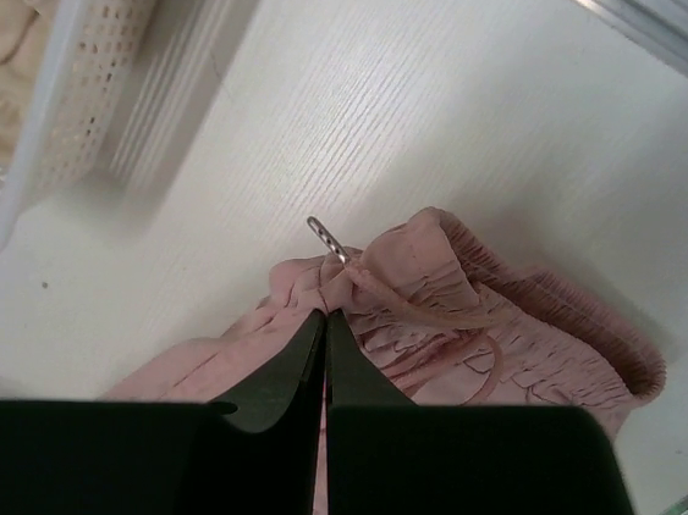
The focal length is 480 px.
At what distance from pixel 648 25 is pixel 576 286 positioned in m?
0.14

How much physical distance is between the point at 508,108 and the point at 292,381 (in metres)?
0.24

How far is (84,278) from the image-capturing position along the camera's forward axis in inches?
15.90

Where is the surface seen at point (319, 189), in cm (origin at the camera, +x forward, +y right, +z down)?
(32.1, -1.6, -4.5)

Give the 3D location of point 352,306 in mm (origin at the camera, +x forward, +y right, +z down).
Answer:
(172, 3, 18)

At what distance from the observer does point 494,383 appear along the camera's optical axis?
243 millimetres

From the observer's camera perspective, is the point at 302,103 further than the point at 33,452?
Yes

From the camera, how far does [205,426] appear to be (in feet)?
0.12

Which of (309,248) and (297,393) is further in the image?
(309,248)

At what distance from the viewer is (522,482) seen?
0.03m

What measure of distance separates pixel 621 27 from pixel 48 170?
0.34m

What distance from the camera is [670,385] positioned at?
288 mm

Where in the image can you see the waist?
[482, 321]

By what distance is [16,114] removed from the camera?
0.34m

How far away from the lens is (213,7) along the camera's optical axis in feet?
1.01

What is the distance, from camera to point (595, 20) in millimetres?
251

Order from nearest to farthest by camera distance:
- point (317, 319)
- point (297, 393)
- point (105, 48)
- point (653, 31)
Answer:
point (297, 393), point (317, 319), point (653, 31), point (105, 48)

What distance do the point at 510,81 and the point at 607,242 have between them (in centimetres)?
10.9
